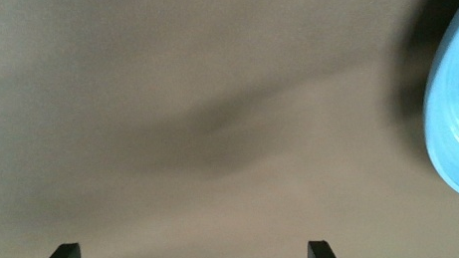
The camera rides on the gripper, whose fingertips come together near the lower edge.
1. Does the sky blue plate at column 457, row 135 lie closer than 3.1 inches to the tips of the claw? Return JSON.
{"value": false}
